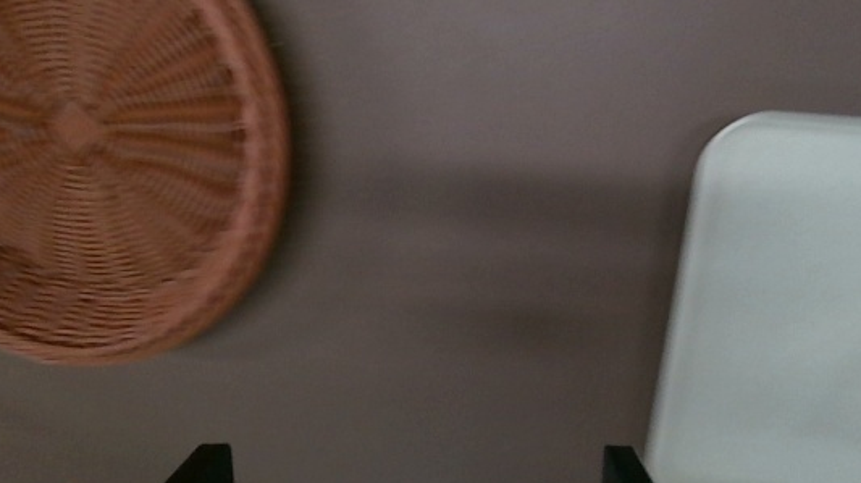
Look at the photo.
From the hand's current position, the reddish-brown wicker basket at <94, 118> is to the left.
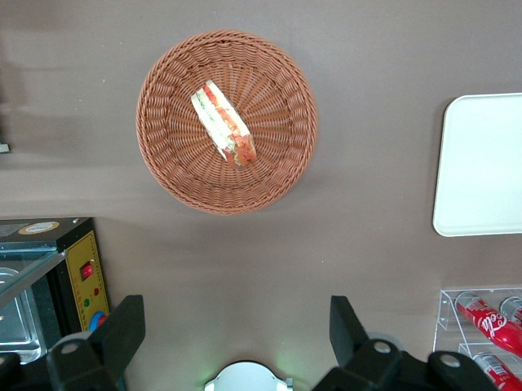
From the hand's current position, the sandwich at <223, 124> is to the left.
